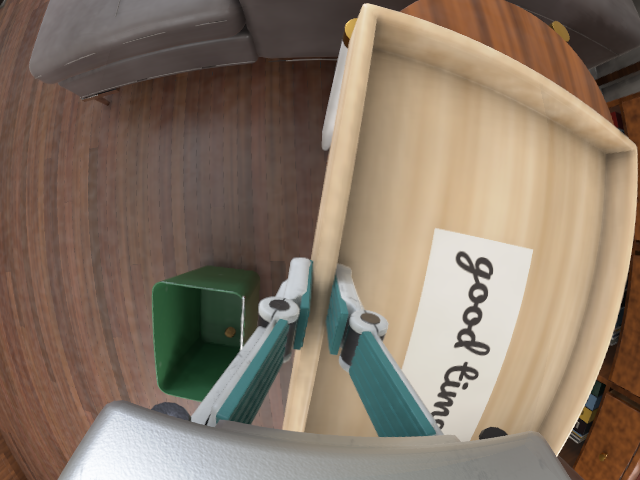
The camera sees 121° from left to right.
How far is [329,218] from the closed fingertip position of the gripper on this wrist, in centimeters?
4.4

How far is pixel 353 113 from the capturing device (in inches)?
5.83

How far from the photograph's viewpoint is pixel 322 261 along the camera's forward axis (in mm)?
155

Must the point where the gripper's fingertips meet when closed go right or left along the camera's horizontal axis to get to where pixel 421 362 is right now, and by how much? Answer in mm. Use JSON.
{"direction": "right", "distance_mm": 78}

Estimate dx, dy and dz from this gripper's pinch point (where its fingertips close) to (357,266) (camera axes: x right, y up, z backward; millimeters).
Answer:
(25, 12, -27)

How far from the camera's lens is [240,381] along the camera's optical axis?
0.078 metres

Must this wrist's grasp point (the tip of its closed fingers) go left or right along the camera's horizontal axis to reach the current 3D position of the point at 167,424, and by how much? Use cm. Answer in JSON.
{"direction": "left", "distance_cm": 2.6}

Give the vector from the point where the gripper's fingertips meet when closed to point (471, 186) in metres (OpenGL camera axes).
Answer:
(0.111, 0.068, -0.029)

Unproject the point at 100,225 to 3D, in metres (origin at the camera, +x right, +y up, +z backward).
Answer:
(-0.808, 0.053, -0.913)

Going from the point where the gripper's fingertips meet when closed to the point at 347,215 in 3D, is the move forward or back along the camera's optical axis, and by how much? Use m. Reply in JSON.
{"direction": "forward", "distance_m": 0.023}

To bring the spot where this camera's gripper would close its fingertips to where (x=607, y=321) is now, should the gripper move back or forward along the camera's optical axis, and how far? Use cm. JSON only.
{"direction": "forward", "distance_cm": 2.2}

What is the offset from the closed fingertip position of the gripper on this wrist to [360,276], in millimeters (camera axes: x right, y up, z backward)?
(27, 5, -27)

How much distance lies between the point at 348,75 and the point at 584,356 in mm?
337

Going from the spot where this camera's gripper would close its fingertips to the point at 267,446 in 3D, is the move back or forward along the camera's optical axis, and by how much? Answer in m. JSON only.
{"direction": "back", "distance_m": 0.127}

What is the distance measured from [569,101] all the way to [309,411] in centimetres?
31.5

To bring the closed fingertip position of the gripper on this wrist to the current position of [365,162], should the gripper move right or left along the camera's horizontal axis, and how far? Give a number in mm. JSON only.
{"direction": "right", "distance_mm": 30}

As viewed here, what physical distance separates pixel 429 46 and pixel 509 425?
1.141ft

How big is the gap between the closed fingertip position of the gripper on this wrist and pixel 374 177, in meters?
0.082

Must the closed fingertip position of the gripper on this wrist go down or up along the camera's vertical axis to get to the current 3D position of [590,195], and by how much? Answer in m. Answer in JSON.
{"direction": "up", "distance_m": 0.073}

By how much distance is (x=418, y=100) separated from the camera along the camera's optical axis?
0.190 m
